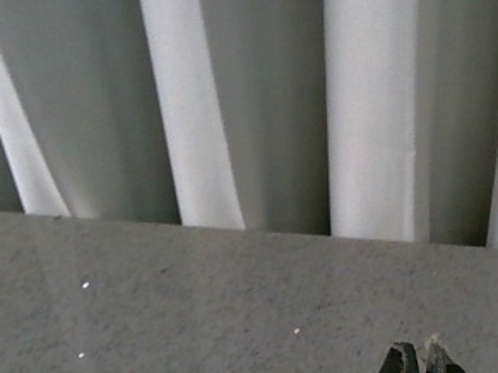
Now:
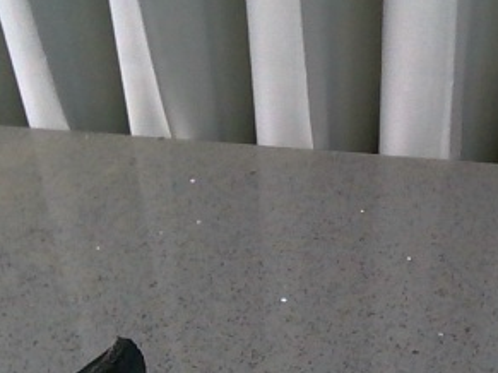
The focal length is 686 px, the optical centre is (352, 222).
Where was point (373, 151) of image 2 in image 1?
[322, 232]
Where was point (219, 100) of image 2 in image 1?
[129, 169]
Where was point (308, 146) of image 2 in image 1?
[239, 227]
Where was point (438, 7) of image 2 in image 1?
[392, 62]
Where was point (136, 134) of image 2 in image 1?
[27, 214]
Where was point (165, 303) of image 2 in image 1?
out of view
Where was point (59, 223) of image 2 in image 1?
out of view
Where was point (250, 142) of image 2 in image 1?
[169, 223]
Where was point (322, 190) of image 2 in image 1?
[249, 296]
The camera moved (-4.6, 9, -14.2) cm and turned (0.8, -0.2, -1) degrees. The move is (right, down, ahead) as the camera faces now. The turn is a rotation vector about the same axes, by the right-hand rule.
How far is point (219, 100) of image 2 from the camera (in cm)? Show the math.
Match in image 1: (129, 169)
Lens distortion: small
With the camera's turn undone = (129, 169) rotated by (-0.8, 0.2, 1) degrees = (133, 175)
Shift in x = 133 - 219 = -86 px
Pixels from centre = 133 - 352 = -219 px
Depth = (focal length × move right - pixels from centre × move ahead) / shift = (686 × (-4.6) - (-219) × (-14.2)) / (-86) = (-3155.6 - 3109.8) / (-86) = -6265.4 / (-86) = 72.9 cm
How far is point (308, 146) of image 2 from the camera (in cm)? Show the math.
Match in image 1: (239, 227)
Lens distortion: small
With the camera's turn undone = (239, 227) rotated by (-0.8, 0.2, 1) degrees = (241, 235)
Shift in y = 235 - 146 = 89 px
Pixels from centre = 235 - 222 = 13 px
Depth = (focal length × move down - pixels from centre × move ahead) / shift = (686 × 9 - 13 × (-14.2)) / 89 = (6174 - (-184.6)) / 89 = 6358.6 / 89 = 71.4 cm
